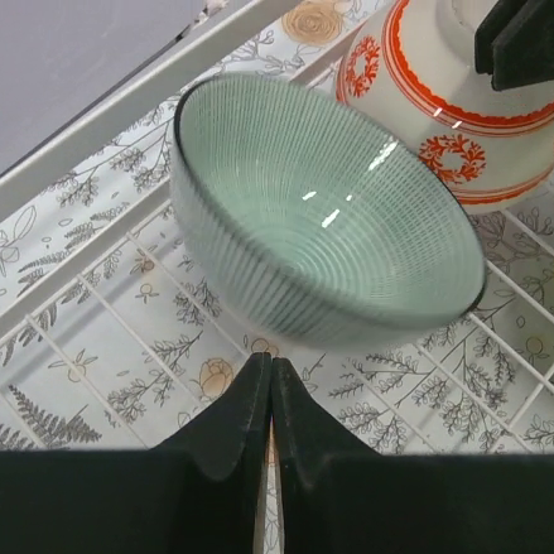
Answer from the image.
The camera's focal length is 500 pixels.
(1) what is distance of the bowl near (326, 236) to the camera
Solution: Looks like 19.7 cm.
(2) 18 cm wide hole, the bowl near (326, 236) pass or not
(Y/N)
Solution: Y
